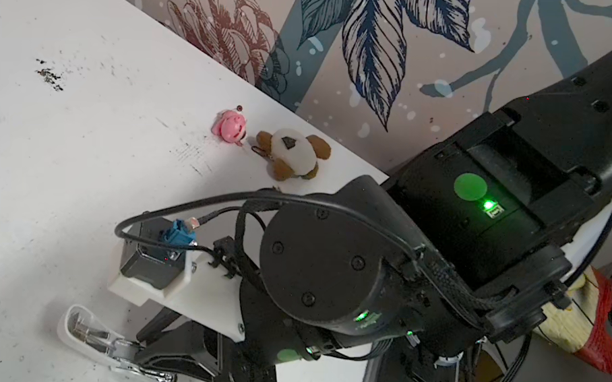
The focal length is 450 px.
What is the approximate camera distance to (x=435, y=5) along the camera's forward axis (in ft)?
2.255

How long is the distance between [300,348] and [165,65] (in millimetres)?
514

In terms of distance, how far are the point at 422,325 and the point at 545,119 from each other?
0.122 metres

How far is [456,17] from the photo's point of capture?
69.0 cm

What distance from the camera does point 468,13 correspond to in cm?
68.4

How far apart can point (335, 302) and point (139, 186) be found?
1.120ft

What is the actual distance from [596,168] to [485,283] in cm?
7.4

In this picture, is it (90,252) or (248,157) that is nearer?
(90,252)

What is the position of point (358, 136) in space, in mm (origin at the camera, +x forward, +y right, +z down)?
(827, 76, -89)

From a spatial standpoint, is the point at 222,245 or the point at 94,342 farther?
the point at 94,342

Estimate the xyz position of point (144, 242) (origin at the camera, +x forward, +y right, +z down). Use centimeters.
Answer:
(24.5, -9.1, 2.8)

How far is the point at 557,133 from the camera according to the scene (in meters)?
0.285

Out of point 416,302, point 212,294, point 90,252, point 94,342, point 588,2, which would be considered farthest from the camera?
point 588,2

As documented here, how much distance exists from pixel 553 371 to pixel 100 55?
67.7 centimetres

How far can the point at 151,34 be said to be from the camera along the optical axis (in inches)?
28.38

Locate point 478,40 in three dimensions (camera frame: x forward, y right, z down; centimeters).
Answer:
(69.8, 21.8, -19.3)

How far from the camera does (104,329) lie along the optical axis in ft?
1.205

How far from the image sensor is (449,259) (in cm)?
28.7

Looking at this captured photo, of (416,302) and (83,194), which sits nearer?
(416,302)

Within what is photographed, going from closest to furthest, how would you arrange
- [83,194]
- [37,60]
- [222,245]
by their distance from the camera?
[222,245]
[83,194]
[37,60]

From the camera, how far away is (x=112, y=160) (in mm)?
494

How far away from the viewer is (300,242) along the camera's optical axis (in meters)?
0.231

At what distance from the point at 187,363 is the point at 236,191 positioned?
0.262 m
